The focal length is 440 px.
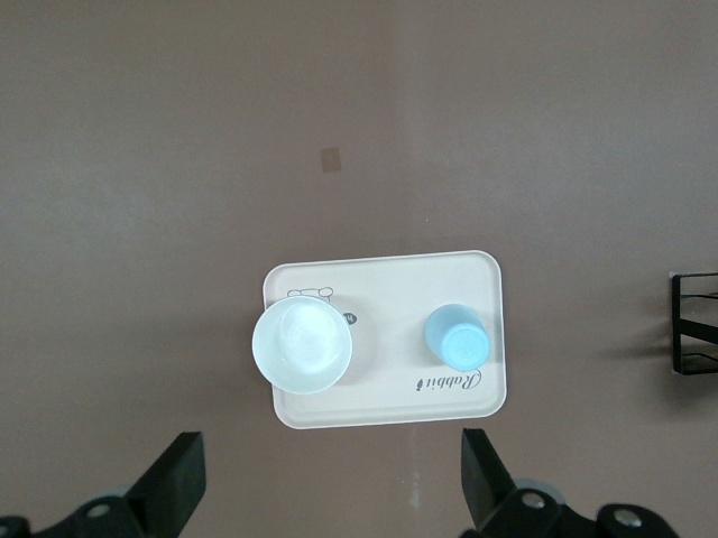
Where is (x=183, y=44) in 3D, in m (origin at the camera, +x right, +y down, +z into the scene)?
(-0.226, -0.291, 0.545)

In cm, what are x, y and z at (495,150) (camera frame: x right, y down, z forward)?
(16.8, -15.6, 54.9)

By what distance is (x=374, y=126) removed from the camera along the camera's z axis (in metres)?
0.55

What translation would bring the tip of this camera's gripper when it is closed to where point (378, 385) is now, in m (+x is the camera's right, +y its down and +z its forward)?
(0.032, 0.085, 0.411)

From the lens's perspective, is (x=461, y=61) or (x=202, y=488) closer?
(x=202, y=488)

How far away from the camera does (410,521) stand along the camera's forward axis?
590 mm

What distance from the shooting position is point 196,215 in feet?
1.84

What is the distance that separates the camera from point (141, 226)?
1.853ft

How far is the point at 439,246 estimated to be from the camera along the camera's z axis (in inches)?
22.05

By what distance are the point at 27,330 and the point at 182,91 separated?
38.0cm

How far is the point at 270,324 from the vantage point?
538 millimetres

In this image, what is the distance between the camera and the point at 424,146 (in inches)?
21.64

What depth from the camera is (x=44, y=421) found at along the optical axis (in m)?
0.59

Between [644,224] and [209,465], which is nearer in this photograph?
[644,224]

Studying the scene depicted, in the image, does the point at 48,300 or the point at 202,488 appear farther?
the point at 48,300

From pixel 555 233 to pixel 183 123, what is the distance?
0.50 m

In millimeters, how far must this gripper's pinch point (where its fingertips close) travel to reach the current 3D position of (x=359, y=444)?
451

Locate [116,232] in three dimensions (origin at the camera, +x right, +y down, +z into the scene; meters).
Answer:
(-0.323, -0.054, 0.566)

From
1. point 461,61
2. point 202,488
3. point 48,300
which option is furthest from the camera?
point 48,300

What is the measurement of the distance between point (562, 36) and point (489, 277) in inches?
12.30

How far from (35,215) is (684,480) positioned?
36.65 inches

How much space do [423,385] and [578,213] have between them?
0.978 feet

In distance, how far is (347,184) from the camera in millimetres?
556

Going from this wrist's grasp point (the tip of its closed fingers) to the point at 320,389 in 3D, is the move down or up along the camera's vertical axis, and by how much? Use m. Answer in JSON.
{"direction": "down", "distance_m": 0.077}

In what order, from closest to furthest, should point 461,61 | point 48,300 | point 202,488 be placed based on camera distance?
point 202,488, point 461,61, point 48,300

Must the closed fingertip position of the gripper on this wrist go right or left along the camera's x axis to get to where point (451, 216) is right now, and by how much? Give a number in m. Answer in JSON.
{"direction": "right", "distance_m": 0.124}

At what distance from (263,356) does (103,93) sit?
0.39 metres
